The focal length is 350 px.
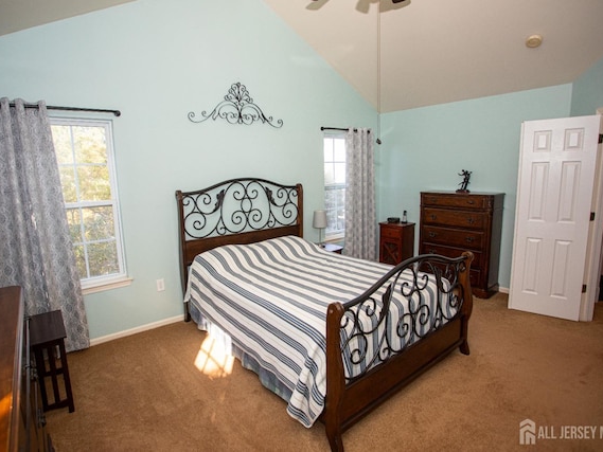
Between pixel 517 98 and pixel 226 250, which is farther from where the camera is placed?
pixel 517 98

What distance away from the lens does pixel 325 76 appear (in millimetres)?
4365

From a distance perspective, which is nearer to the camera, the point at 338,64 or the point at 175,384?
the point at 175,384

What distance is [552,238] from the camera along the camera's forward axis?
3.46 metres

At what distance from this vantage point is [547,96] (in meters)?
3.75

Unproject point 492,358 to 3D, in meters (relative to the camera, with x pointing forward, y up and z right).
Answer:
(2.80, -1.05, 1.50)

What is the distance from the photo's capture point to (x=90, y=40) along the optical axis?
278cm

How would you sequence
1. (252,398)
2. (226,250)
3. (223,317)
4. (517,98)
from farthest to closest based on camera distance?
1. (517,98)
2. (226,250)
3. (223,317)
4. (252,398)

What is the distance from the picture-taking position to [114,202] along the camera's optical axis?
308 cm

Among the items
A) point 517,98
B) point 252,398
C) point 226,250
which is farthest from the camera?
point 517,98

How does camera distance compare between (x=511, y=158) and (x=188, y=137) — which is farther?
(x=511, y=158)

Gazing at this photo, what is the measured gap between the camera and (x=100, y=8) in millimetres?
2776

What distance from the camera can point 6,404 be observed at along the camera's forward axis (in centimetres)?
89

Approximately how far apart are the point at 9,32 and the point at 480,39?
396 cm

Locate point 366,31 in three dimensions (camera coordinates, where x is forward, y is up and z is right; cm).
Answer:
(375, 208, 69)

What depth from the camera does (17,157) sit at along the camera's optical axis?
253 centimetres

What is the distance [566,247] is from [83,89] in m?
4.54

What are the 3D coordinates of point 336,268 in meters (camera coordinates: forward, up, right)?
(3.16, -0.38, 0.31)

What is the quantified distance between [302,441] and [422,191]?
3747 millimetres

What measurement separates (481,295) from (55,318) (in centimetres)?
410

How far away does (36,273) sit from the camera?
104 inches

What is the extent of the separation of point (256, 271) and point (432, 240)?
2.45m

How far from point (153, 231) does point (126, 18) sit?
6.06 feet
